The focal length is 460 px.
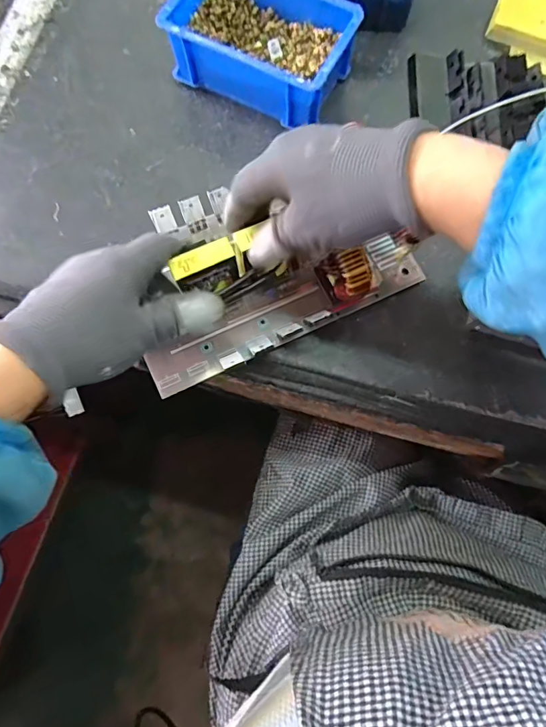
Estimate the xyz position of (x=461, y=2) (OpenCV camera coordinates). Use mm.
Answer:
(199, -380, 480)

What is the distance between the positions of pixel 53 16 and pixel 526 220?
50.6cm

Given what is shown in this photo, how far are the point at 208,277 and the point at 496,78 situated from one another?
0.332 meters

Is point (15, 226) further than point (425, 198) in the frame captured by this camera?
Yes

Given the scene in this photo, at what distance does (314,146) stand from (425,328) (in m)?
0.182

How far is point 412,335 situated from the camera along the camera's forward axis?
363mm

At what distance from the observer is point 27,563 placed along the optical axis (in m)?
0.853

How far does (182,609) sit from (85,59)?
103.0 cm

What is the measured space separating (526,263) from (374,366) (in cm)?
16.8

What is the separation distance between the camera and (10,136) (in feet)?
1.387

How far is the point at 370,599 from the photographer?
1.201 feet

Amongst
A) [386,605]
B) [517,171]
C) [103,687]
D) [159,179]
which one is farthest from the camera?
[103,687]

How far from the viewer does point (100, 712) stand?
3.312ft

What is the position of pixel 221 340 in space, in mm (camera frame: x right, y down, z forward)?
(-39, -17, 355)

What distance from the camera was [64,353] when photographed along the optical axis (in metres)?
0.238

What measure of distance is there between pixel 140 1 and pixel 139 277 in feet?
1.187

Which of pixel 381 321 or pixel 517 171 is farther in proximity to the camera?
pixel 381 321

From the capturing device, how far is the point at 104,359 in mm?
255

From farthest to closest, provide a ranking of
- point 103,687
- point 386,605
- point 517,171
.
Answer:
point 103,687 → point 386,605 → point 517,171

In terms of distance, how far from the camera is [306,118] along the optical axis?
1.340ft

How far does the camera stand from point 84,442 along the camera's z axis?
105.1 cm

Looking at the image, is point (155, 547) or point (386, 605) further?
point (155, 547)

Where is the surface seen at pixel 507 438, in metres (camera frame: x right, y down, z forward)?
(0.182, 0.058, 0.352)
